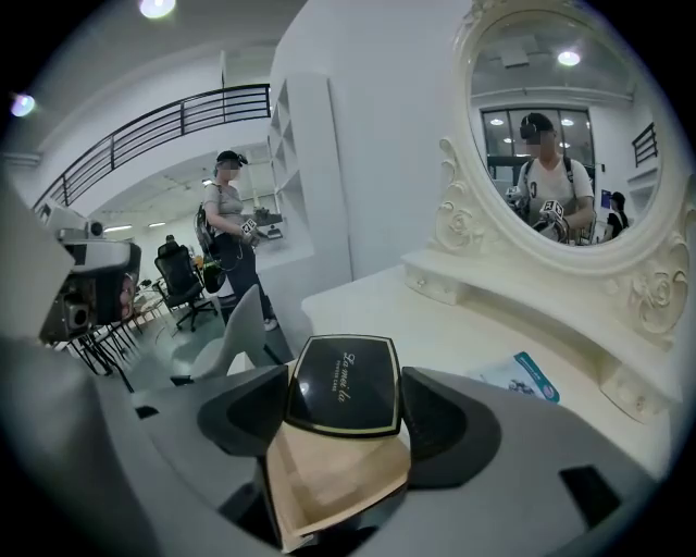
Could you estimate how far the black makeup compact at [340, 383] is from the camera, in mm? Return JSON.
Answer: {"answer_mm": 97}
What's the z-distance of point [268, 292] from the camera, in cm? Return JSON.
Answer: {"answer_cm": 93.1}
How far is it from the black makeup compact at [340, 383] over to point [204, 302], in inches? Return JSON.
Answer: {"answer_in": 112.4}
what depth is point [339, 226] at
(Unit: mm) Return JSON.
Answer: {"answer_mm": 1008}
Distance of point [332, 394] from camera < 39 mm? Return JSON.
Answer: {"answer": false}
